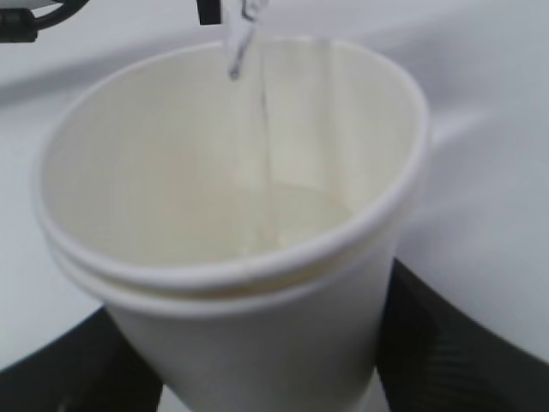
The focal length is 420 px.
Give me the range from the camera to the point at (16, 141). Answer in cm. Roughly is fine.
Around 30 cm.
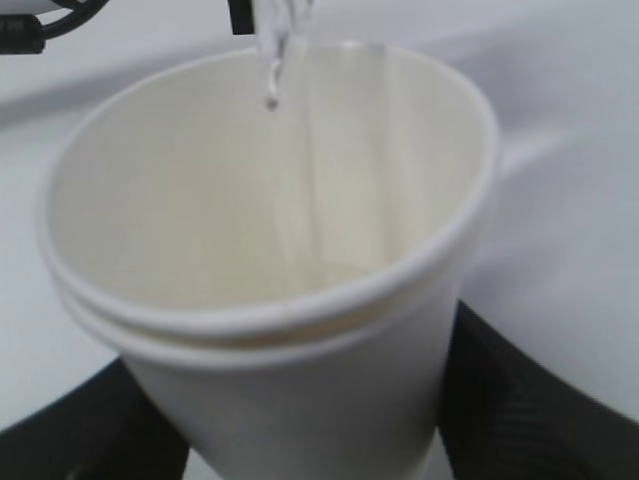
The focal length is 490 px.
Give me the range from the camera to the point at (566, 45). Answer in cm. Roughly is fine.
Around 33 cm.
